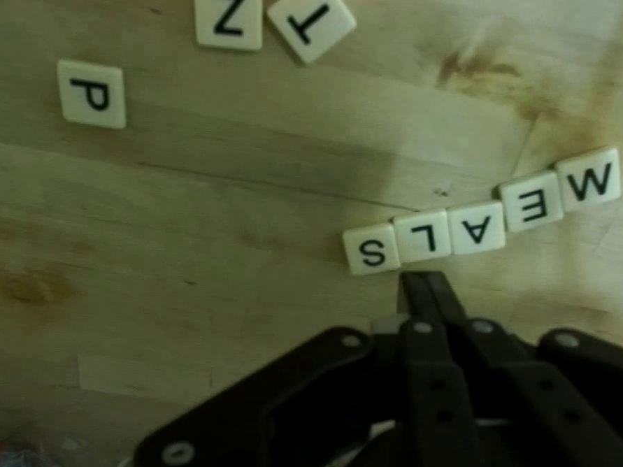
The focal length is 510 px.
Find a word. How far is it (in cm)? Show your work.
Location: (454, 231)
Opposite edges: (348, 264), (620, 175)
Span in the image = √((620 − 348)² + (264 − 175)²) = 286 px
Physical span ≈ 9.6 cm
Distance from the camera = focal length × physical span / span in the image = 510 × 9.6 / 286 = 17.1 cm
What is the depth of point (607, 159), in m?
0.166
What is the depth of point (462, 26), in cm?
14.8
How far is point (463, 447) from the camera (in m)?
0.078
